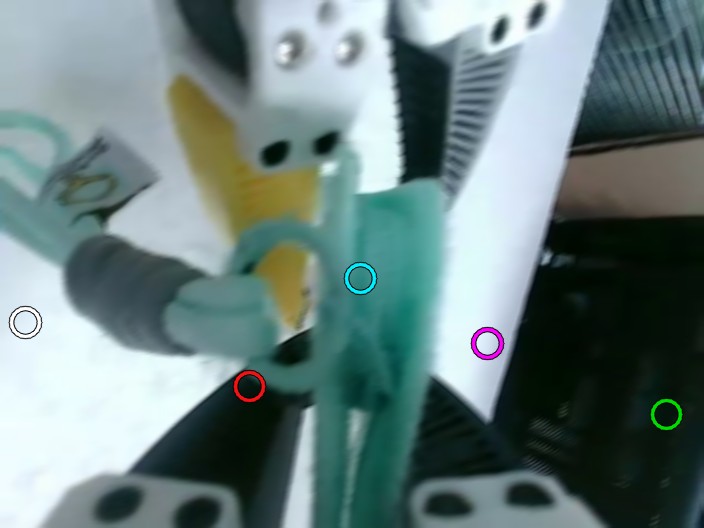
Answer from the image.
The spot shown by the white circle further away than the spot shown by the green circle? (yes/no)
no
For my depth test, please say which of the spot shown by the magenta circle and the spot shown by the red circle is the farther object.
the spot shown by the magenta circle
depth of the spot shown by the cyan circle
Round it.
approximately 10 cm
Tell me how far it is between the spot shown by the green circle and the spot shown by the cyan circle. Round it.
approximately 51 cm
